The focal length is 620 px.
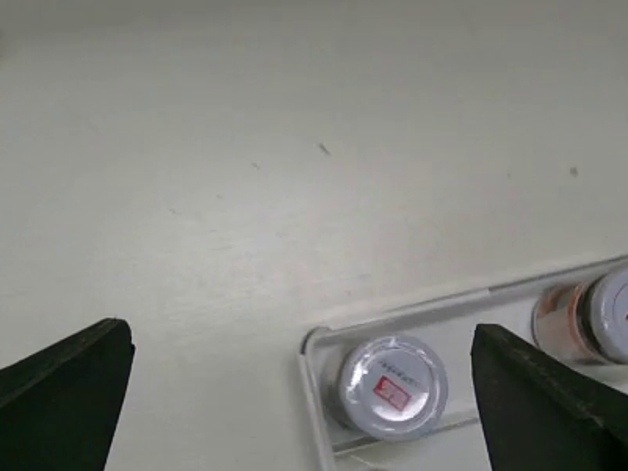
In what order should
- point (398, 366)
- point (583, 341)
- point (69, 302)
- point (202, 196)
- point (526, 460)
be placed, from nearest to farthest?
point (526, 460) → point (398, 366) → point (583, 341) → point (69, 302) → point (202, 196)

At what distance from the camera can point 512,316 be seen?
46.1cm

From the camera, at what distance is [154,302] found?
1.452ft

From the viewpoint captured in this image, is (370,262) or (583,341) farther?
(370,262)

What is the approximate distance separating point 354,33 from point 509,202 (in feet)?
0.610

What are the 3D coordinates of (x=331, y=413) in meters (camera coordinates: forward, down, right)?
(0.429, 0.126, 0.012)

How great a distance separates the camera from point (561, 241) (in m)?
0.484

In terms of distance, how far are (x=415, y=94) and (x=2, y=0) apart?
1.094 ft

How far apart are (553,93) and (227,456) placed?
1.271ft

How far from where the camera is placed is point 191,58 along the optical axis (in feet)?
1.612

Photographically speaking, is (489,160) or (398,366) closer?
(398,366)

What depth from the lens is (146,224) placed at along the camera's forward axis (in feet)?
1.496

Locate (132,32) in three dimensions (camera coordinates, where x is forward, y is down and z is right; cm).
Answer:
(49.2, -16.0, -14.3)

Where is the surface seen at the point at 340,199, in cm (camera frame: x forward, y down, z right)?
(47.5, -2.7, 2.1)

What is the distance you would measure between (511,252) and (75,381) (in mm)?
412

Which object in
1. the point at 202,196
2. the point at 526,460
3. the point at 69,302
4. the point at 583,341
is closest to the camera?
the point at 526,460

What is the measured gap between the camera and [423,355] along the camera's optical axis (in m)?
0.350

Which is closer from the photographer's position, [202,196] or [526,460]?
[526,460]

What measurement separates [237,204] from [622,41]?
36.0 cm

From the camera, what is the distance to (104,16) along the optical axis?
49.3cm

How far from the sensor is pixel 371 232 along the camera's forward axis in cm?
47.1

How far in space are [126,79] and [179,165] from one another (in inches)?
3.21

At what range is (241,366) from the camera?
0.438 meters
